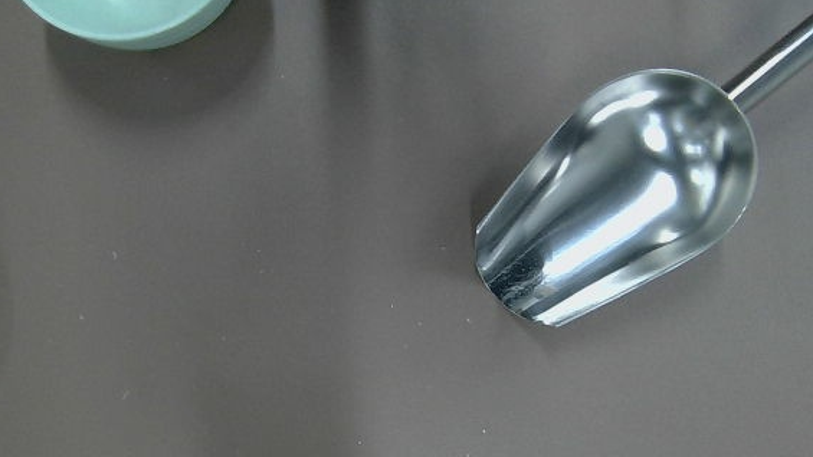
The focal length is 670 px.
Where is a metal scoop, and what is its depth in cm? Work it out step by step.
Position in the image: (620, 199)
Edges: (625, 76), (716, 241)
Size in pixels = √((716 − 625)² + (241 − 76)²) = 188 px
Real size ≈ 9.6 cm
Depth = focal length × real size ÷ size in pixels = 670 × 9.6 ÷ 188 = 34.2 cm
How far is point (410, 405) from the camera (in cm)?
37.9
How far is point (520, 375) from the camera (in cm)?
37.7
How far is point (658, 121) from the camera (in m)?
0.34
